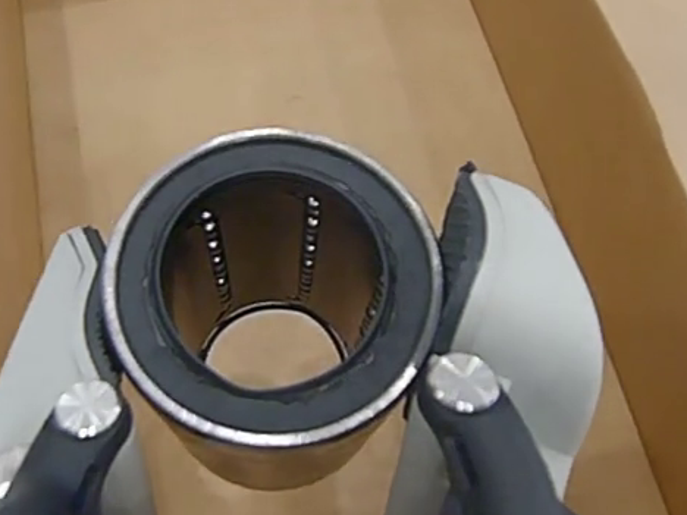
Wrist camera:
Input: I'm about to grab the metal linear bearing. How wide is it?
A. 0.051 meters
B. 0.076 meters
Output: A. 0.051 meters
